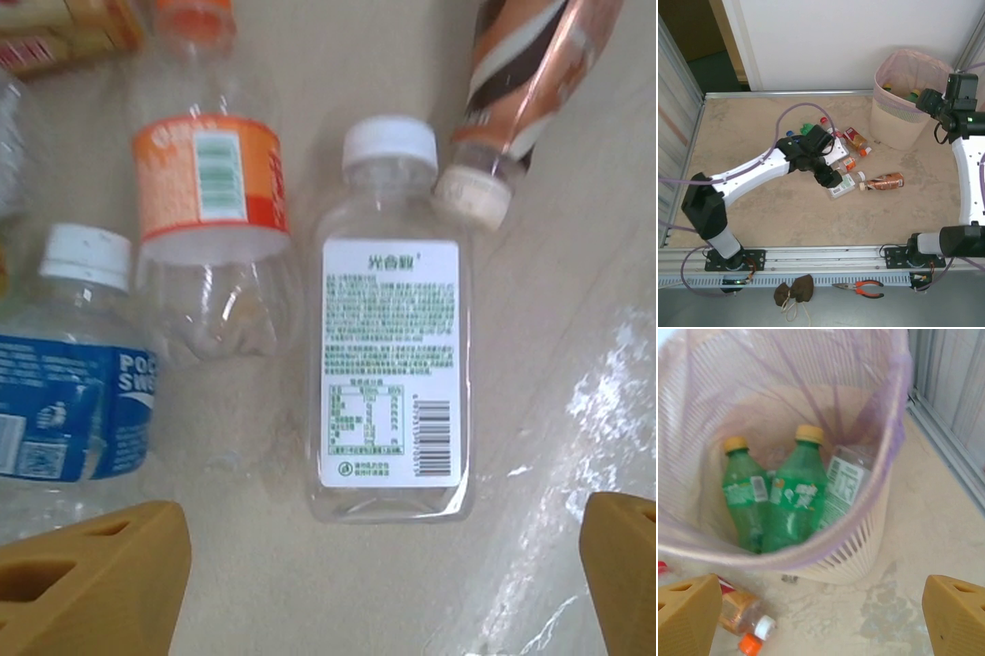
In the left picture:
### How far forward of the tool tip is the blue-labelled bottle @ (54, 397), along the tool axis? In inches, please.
Approximately 3.0 in

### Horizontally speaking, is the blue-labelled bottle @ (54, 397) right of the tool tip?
No

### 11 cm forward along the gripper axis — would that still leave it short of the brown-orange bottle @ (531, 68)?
Yes

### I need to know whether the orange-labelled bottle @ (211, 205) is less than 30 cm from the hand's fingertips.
Yes

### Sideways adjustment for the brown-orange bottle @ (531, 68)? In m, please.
0.061 m right

